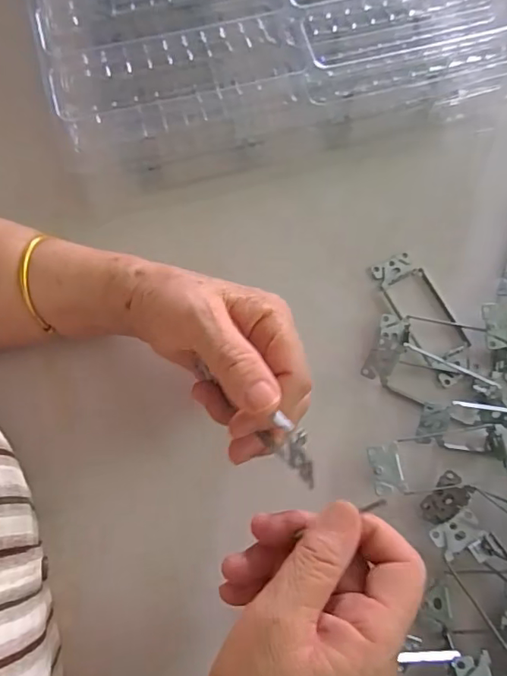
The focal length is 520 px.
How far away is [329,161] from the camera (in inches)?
16.61

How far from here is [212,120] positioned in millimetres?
369

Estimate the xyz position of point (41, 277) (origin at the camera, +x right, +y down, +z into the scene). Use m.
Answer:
(-0.133, -0.038, 0.331)

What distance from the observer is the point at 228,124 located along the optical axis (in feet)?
1.219

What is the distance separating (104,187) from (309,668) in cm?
34.7

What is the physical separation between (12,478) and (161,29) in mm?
328

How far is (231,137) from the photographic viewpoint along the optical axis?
0.383 metres

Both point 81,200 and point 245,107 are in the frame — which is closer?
point 245,107

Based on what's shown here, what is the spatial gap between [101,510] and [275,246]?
23.1cm

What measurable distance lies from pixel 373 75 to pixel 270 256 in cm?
14.5

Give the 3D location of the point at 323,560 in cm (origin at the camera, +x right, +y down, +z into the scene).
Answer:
(3.3, 10.2, 23.5)

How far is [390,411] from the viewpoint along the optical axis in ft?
1.201

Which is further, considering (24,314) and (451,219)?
(451,219)

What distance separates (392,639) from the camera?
0.222m

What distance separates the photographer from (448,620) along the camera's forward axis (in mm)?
318

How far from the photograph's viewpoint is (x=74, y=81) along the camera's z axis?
37.3cm

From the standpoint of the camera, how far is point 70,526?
1.149 feet

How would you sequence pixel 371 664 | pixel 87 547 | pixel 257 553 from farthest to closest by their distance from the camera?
pixel 87 547
pixel 257 553
pixel 371 664

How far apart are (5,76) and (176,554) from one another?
0.417 m

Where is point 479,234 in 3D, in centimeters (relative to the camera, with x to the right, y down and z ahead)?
(17.9, -8.1, 41.1)

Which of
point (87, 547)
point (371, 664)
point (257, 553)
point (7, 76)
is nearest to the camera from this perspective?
point (371, 664)

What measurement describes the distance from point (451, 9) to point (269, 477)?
14.54 inches

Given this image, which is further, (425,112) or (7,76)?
(7,76)
